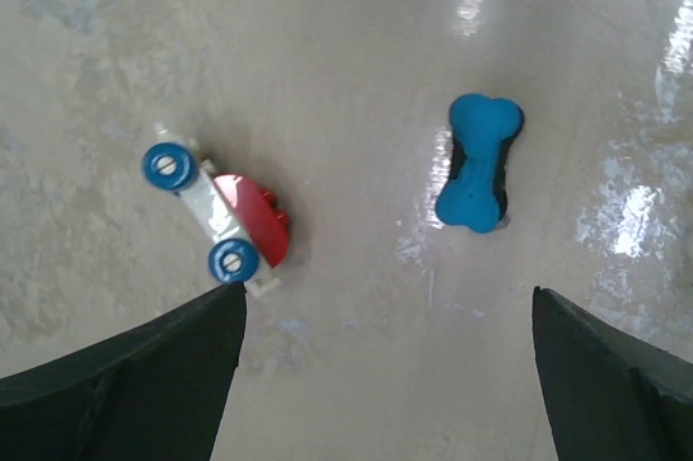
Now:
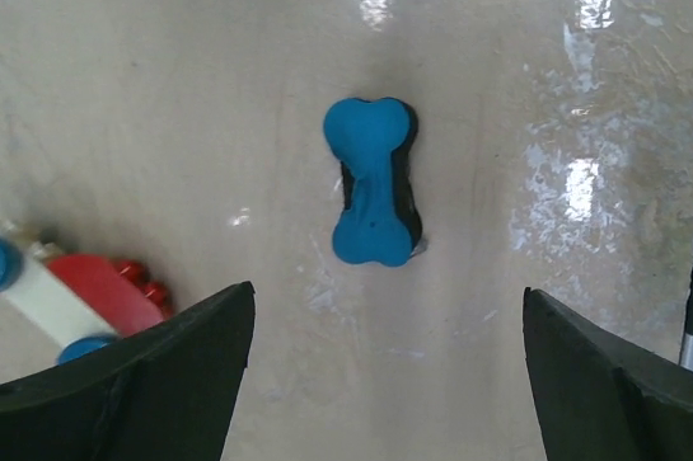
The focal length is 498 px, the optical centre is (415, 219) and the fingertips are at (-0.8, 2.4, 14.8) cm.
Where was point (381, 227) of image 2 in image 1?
[477, 199]
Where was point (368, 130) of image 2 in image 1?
[486, 120]
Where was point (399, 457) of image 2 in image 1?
[442, 398]
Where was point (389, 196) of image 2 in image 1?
[491, 175]
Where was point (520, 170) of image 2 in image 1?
[597, 176]
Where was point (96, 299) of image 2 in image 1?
[243, 211]
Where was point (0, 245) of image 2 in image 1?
[188, 155]
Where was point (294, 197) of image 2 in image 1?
[409, 164]
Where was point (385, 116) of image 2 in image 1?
[502, 112]
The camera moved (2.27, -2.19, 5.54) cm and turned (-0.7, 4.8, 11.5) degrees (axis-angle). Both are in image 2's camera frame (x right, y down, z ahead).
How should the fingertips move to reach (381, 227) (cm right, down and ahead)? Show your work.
Match in image 1: (477, 199)
Lens distortion: small
Corrected for the turn = (477, 199) rotated by (0.7, -4.8, -11.5) degrees = (429, 185)
Disparity in x = 429 - 381 = 48 px
Pixels from centre = 429 - 415 = 14 px
Depth = (focal length × move right - pixels from centre × move ahead) / disparity = (498 × 2.27 - 14 × 5.54) / 48 = (1130.46 - 77.56) / 48 = 1052.9 / 48 = 21.9 cm
Right of the camera = (x - centre x) × depth / focal length = (381 - 415) × 21.9 / 498 = -1.5 cm
Down from the camera = (y - centre y) × depth / focal length = (227 - 219) × 21.9 / 498 = 0.4 cm
From the fingertips = (right, down, depth) - fingertips = (-1.5, 0.4, 21.9) - (-0.8, 2.4, 14.8) = (-0.7, -2.0, 7.1) cm
Between the fingers? no
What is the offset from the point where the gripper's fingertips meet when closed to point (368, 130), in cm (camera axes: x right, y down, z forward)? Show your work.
Match in image 1: (486, 120)
Lens distortion: small
Corrected for the turn = (486, 120) rotated by (0.7, -4.8, -11.5) degrees = (423, 106)
Disparity in x = 423 - 368 = 55 px
Pixels from centre = 423 - 415 = 8 px
Depth = (focal length × move right - pixels from centre × move ahead) / disparity = (498 × 2.27 - 8 × 5.54) / 55 = (1130.46 - 44.32) / 55 = 1086.14 / 55 = 19.7 cm
Right of the camera = (x - centre x) × depth / focal length = (368 - 415) × 19.7 / 498 = -1.9 cm
Down from the camera = (y - centre y) × depth / focal length = (130 - 219) × 19.7 / 498 = -3.5 cm
From the fingertips = (right, down, depth) - fingertips = (-1.9, -3.5, 19.7) - (-0.8, 2.4, 14.8) = (-1.1, -5.9, 4.9) cm
Between the fingers? no
